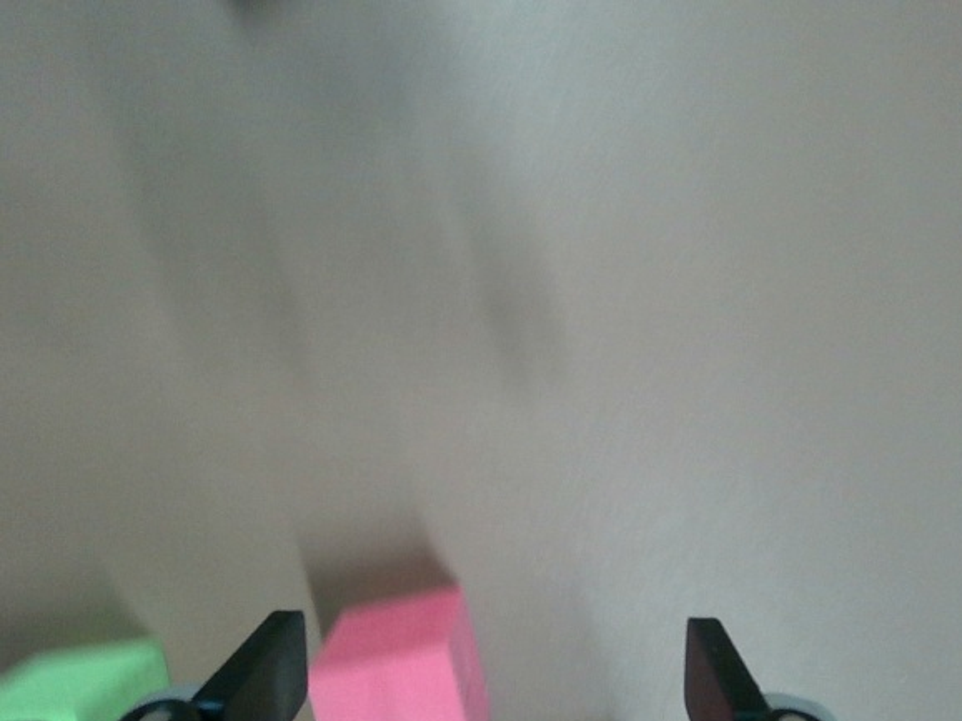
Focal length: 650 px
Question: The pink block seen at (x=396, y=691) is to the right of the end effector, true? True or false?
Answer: false

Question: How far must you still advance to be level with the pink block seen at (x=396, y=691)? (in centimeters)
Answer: 8.0cm

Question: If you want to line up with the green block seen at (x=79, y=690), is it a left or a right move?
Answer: left

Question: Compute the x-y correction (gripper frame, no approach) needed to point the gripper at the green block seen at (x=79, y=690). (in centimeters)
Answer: 18.4cm to the left and 6.7cm down

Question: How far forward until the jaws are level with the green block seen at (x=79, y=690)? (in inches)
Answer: 4.0in

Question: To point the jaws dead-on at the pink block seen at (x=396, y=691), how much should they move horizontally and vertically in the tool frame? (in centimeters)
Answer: 4.4cm to the left and 5.5cm down

